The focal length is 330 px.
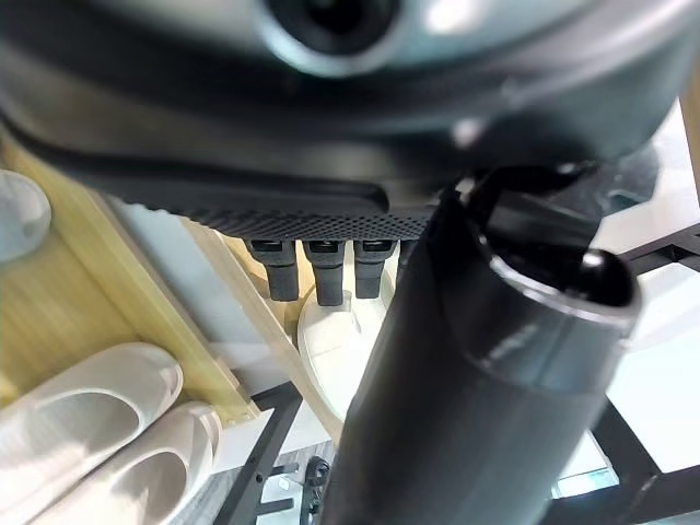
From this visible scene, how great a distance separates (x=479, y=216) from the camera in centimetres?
6.3

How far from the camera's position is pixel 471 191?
6.4 centimetres

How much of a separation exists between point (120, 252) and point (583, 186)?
1.250 ft

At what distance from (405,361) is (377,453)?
0.99 inches

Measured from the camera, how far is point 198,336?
14.23 inches

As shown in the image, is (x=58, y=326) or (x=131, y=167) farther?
(x=58, y=326)

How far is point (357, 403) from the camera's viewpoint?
0.088 meters

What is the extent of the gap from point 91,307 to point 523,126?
0.414 m

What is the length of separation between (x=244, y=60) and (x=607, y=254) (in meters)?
0.071

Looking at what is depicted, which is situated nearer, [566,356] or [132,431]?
[566,356]

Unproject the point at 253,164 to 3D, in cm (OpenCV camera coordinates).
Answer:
(-1.8, -1.8, 5.5)

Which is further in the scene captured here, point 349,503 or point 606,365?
point 349,503

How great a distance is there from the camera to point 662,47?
4.3cm

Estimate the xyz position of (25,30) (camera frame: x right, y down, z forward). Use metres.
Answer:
(-0.037, -0.027, 0.035)

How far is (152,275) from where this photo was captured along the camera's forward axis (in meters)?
0.336

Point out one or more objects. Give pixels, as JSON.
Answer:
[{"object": "slipper", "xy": [334, 345]}]

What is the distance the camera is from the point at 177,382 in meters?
0.352

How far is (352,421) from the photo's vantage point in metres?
0.089
